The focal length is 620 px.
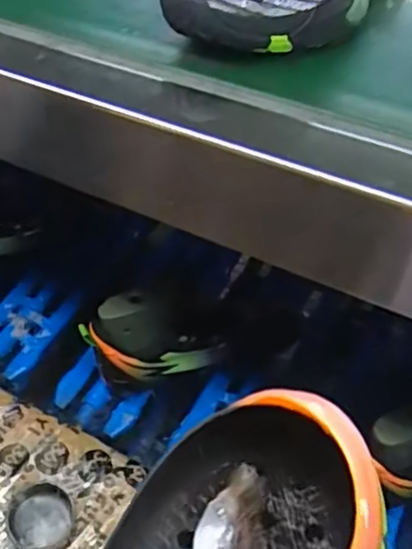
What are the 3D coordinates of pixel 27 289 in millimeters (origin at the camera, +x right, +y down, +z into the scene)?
(-228, 19, 782)

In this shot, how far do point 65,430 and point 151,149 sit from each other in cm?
30.8

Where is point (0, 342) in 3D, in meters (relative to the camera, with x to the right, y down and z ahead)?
(-0.246, 0.081, 0.729)

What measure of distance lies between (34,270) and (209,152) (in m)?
0.378

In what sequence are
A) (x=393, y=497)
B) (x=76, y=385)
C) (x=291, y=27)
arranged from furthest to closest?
(x=76, y=385) → (x=393, y=497) → (x=291, y=27)

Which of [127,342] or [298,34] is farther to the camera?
[127,342]

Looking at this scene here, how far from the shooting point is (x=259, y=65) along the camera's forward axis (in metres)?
0.380

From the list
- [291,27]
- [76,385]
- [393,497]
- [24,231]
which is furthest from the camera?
[24,231]

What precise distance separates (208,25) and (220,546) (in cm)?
28.2

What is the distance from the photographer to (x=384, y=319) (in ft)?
2.460

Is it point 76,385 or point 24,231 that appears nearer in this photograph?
point 76,385

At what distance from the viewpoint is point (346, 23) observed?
1.257 feet

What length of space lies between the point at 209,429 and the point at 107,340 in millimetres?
409

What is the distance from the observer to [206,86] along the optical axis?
14.37 inches

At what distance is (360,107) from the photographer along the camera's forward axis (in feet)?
1.168

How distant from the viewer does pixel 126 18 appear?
0.418 meters

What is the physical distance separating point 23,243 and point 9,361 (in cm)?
15.4

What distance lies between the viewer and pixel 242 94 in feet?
1.178

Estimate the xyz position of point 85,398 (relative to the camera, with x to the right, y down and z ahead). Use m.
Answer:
(-0.132, 0.136, 0.678)

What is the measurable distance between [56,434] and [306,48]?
0.440 m

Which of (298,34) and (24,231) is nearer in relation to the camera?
(298,34)

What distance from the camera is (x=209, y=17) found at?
35.6 cm

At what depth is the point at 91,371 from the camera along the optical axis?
2.294 ft
